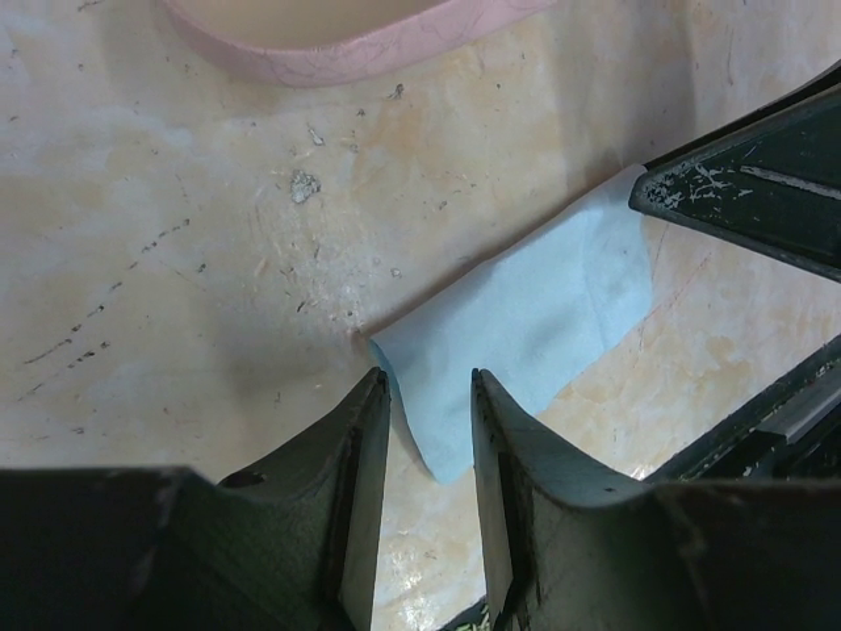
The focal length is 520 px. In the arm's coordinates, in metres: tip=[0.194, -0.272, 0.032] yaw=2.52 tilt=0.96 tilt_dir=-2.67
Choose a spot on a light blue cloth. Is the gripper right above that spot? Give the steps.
Light blue cloth: pixel (542, 309)
Going straight down, the gripper lands at: (405, 375)
Offset right in the picture: about 0.062 m
Offset up in the picture: about 0.018 m
Picture right, in the arm's axes = (cos(yaw), sin(yaw)) = (cos(2.52), sin(2.52)) = (-0.813, 0.582)
Picture up, in the arm's axes = (-sin(yaw), cos(yaw)) = (-0.582, -0.813)
Move = offset right * picture right + offset up * picture up = 0.062 * (-0.813, 0.582) + 0.018 * (-0.582, -0.813) = (-0.061, 0.021) m
Target = tip + move = (0.194, -0.272) + (-0.061, 0.021) = (0.133, -0.251) m
Length of the move = sqrt((-0.061)^2 + 0.021^2) = 0.065 m
Lined up (within 0.02 m)? 0.065 >= 0.02, so no
